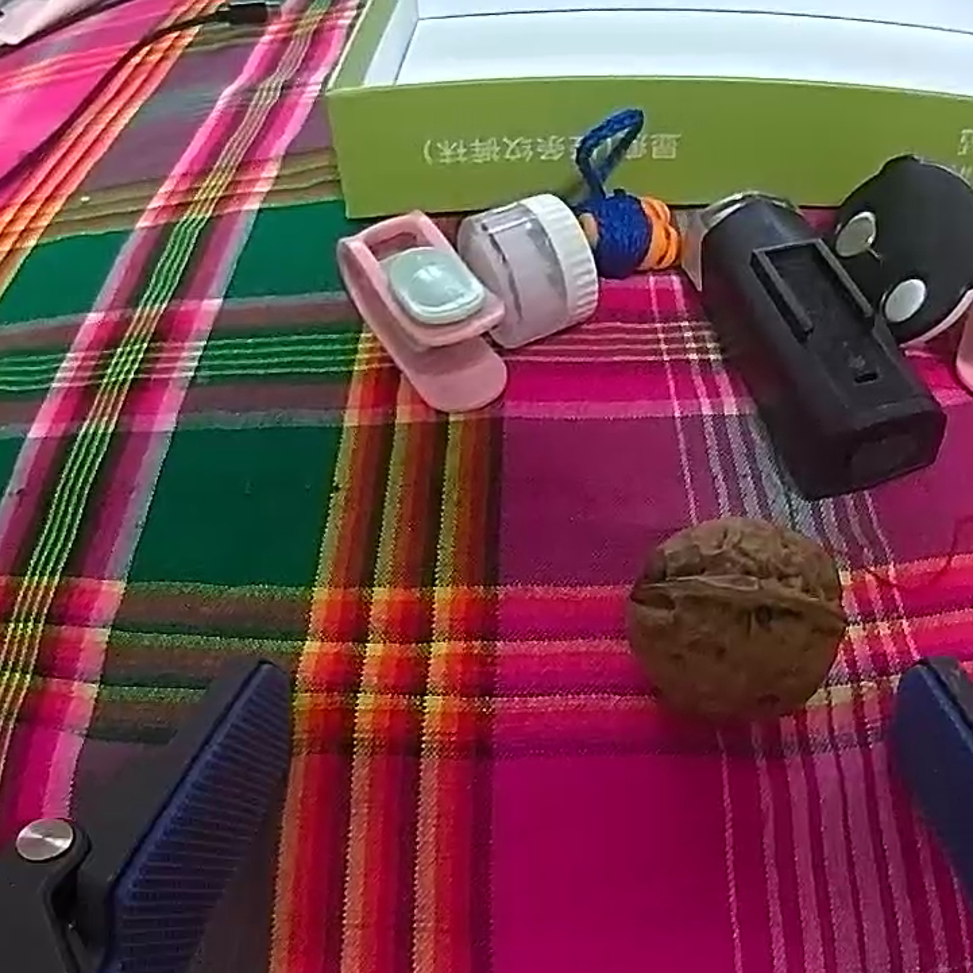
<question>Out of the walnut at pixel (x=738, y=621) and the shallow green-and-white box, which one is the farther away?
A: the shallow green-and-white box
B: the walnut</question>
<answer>A</answer>
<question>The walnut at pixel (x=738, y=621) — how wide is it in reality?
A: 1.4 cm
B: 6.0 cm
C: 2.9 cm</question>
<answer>C</answer>
